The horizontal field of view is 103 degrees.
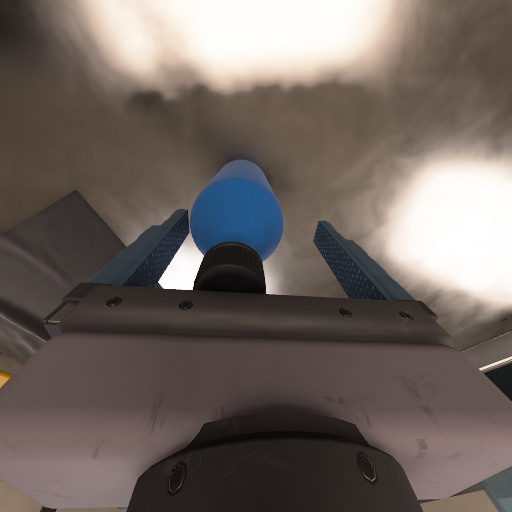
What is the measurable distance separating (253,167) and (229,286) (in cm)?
16.1

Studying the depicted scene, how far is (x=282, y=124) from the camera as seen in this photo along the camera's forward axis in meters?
0.24

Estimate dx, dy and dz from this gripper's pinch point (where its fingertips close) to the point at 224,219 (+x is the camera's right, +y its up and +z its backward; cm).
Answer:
(-1.5, -1.0, 9.5)

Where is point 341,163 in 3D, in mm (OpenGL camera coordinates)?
(111, 120, -264)

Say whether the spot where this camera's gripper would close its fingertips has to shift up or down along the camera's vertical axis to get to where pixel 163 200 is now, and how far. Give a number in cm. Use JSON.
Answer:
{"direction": "up", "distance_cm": 4.6}

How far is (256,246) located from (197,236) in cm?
4.1

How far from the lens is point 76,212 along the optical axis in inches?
11.01

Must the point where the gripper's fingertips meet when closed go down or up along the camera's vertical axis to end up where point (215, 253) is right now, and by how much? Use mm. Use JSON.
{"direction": "down", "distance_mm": 29}

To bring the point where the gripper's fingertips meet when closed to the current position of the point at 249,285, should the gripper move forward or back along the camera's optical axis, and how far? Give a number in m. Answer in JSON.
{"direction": "back", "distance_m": 0.126}

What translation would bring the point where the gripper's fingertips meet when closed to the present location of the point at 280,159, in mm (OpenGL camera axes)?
(33, 93, -53)

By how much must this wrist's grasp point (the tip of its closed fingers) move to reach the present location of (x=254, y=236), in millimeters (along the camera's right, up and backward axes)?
(1, -20, 96)

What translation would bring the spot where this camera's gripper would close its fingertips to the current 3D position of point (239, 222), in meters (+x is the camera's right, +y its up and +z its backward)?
(-0.007, -0.012, 0.097)

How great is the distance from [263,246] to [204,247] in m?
0.03

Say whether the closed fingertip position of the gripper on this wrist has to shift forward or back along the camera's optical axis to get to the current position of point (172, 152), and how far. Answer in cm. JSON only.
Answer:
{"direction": "forward", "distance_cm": 4.3}

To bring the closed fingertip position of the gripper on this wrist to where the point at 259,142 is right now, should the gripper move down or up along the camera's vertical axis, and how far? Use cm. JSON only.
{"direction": "up", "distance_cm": 10.9}

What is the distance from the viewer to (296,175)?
26.9cm

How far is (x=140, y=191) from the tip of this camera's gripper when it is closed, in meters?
0.17

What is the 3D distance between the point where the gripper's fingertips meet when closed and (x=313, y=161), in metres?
0.13

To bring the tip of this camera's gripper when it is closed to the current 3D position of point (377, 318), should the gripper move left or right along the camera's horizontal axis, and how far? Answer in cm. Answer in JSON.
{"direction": "right", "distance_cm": 4.7}

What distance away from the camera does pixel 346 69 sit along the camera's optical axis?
8.57 inches
